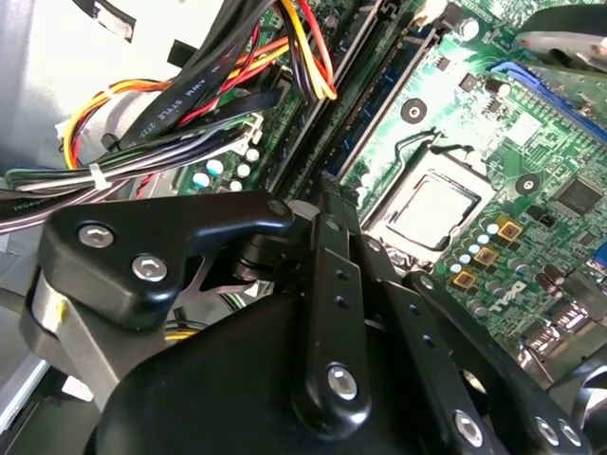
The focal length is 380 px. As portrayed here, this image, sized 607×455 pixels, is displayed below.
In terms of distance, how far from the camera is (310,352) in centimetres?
6.6

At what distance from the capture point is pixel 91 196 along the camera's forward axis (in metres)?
0.12

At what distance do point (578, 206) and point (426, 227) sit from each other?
0.271 ft

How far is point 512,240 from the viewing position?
0.680ft

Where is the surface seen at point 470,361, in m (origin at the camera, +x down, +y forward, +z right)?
(0.036, 0.100, 0.045)

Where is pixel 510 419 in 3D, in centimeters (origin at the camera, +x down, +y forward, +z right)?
(4.3, 8.2, 4.6)

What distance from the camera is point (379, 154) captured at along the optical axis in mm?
181

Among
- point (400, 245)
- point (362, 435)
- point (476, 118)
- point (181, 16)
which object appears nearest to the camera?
point (362, 435)

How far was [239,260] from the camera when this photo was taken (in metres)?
0.11

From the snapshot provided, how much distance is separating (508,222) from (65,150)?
219 millimetres

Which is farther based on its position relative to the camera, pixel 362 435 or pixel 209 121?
pixel 209 121

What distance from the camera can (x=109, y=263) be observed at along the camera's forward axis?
67 millimetres

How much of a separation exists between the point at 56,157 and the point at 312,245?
0.555ft

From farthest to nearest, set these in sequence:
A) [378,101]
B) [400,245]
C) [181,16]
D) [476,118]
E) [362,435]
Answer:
[400,245]
[476,118]
[378,101]
[181,16]
[362,435]

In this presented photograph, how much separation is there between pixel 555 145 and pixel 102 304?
0.20 metres

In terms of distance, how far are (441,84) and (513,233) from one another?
0.09 m

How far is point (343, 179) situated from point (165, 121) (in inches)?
3.73

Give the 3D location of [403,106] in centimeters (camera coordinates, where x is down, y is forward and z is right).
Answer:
(-5.4, 17.0, 4.6)

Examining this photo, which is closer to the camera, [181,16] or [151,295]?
[151,295]

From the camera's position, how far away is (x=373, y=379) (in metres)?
0.08

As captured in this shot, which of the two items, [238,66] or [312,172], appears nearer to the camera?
[238,66]

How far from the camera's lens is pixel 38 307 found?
0.238ft

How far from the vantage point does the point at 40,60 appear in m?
0.17
